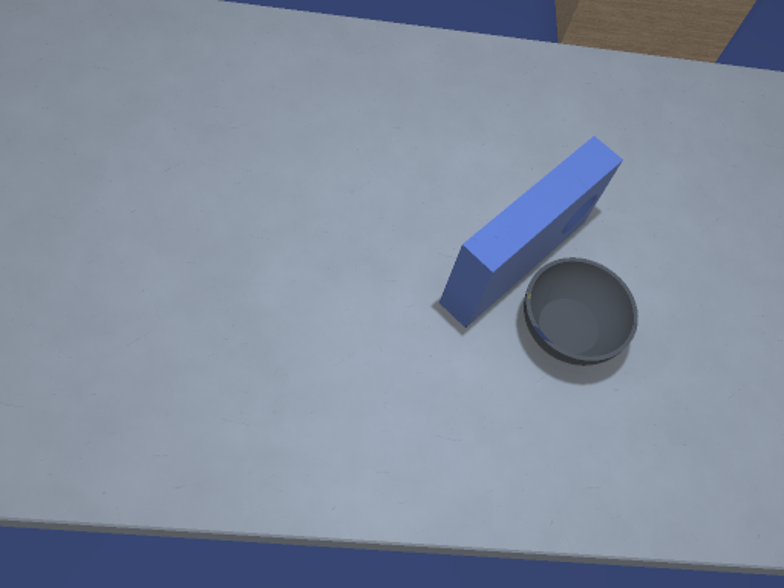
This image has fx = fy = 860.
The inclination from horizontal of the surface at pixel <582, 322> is 0 degrees.
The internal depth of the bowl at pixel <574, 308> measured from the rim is 41 mm.
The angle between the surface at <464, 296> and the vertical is 0 degrees.
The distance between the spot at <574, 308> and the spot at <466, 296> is 134 mm.
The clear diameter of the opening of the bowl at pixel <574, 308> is 103 mm.
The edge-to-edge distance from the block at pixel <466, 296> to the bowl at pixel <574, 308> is 13 mm.
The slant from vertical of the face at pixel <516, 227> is 90 degrees.
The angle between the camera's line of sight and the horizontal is 61 degrees.
